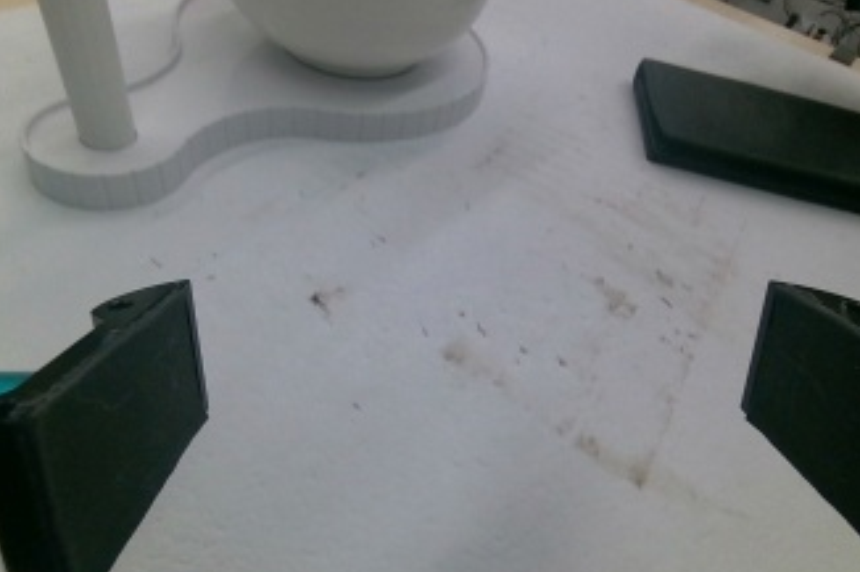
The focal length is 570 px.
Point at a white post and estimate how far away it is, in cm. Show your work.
Location: (106, 117)
Opposite edges: (58, 69), (116, 52)
Span in the image = √((116 - 58)² + (69 - 52)²) = 60 px
Physical span ≈ 2.0 cm
Depth = focal length · physical span / span in the image = 570 · 2.0 / 60 = 19.0 cm
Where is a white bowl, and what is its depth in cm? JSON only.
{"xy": [362, 27], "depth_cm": 24.1}
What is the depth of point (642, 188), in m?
0.289
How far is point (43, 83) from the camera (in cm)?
25.4
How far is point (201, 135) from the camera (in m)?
0.233
